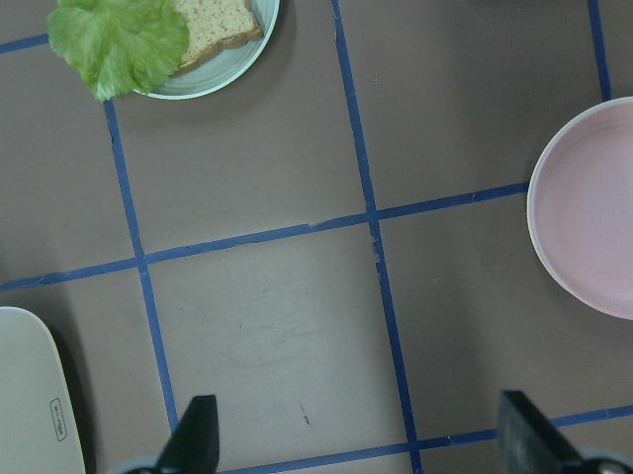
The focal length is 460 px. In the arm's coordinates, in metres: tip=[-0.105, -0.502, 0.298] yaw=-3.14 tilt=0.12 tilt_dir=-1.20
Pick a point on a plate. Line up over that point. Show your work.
Plate: pixel (581, 183)
Where the gripper would land: (347, 294)
Offset right in the image: about 0.226 m
Offset up in the image: about 0.107 m
Image right, in the arm's axes = (cos(yaw), sin(yaw)) = (cos(-3.14), sin(-3.14)) = (-1.000, -0.002)
Image up, in the arm's axes = (-sin(yaw), cos(yaw)) = (0.002, -1.000)
Move = offset right * image right + offset up * image up = 0.226 * (-1.000, -0.002) + 0.107 * (0.002, -1.000) = (-0.226, -0.107) m
Goal = tip + move = (-0.105, -0.502) + (-0.226, -0.107) = (-0.331, -0.609) m
Distance to move = sqrt((-0.226)^2 + (-0.107)^2) = 0.250 m
Lined up to begin with (within 0.02 m)? 0.250 >= 0.02, so no
